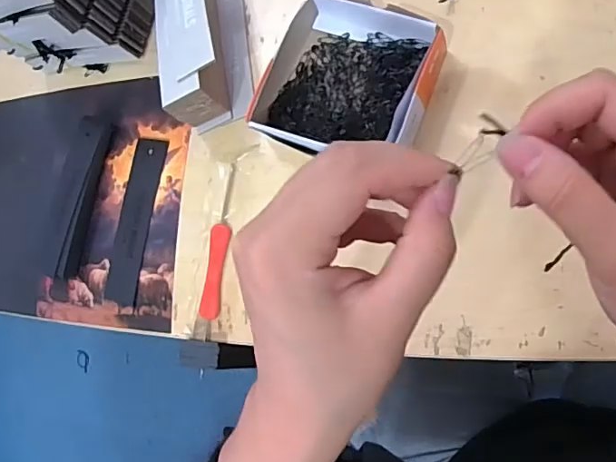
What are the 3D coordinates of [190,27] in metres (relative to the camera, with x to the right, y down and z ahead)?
(-0.089, -0.138, 0.367)

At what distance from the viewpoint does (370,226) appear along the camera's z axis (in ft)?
0.774

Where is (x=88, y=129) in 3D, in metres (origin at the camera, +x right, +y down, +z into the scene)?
(-0.187, -0.080, 0.433)

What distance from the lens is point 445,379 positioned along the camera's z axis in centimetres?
47.1

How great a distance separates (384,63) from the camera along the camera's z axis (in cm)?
37.0

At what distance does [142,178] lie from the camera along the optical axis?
1.389 feet

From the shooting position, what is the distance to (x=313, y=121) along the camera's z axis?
37.8 centimetres

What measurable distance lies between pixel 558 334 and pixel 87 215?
361mm

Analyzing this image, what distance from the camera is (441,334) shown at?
33.4cm

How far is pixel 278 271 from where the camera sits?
18.2 cm

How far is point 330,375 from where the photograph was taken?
0.626ft

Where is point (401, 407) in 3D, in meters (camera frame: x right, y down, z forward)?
(0.080, 0.160, 0.483)

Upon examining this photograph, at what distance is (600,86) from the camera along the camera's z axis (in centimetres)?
16.4

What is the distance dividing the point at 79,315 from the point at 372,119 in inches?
10.85
